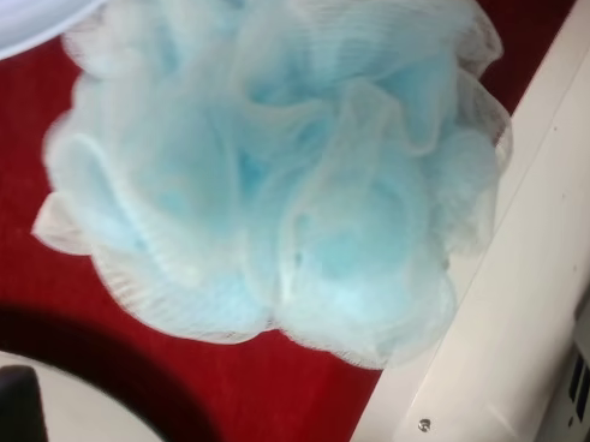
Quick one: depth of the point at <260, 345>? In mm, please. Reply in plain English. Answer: Somewhere near 315 millimeters.
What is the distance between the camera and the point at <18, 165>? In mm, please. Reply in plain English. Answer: Maybe 290 millimeters.
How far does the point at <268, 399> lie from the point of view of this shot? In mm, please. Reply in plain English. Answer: Close to 321 millimeters.
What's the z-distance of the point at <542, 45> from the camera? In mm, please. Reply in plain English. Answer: Roughly 293 millimeters.
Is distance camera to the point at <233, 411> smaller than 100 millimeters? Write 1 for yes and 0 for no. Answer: 0
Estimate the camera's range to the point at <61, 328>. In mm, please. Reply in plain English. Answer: Close to 307 millimeters.
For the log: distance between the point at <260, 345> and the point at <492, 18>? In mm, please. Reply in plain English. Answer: The distance is about 165 millimeters.
